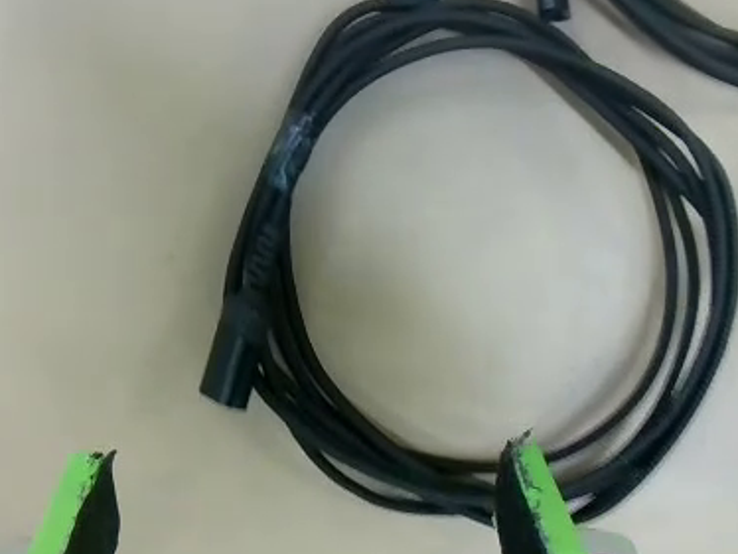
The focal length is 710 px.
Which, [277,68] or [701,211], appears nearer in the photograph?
[701,211]

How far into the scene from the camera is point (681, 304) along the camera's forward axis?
232mm

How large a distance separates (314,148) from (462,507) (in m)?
0.13

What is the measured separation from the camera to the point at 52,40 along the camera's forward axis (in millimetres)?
226

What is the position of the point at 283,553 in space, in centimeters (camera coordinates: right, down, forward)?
(-3.0, 10.2, 25.0)

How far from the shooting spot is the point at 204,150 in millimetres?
231

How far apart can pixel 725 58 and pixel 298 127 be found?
145 millimetres

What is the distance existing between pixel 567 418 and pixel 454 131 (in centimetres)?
10.6

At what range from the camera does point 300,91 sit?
8.38 inches

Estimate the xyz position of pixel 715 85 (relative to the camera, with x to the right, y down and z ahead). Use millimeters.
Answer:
(122, -65, 224)

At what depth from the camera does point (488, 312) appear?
0.24 m

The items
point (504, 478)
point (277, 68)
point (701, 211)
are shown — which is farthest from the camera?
point (277, 68)

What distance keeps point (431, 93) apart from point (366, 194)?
0.04 meters

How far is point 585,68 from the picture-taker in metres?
0.20

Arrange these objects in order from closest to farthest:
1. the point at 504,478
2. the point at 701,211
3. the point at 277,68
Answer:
the point at 504,478 → the point at 701,211 → the point at 277,68

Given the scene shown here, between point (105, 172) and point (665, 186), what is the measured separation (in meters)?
0.19

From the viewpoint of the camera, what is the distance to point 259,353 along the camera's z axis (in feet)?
0.69

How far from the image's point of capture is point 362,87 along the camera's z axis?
0.21 metres

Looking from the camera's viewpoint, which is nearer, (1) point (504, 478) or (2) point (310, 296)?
(1) point (504, 478)

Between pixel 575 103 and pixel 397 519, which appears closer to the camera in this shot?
pixel 575 103

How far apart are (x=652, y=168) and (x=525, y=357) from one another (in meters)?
0.08

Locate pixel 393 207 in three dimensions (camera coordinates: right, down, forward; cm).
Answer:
(0.8, -2.2, 23.2)

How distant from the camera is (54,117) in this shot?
23.0cm
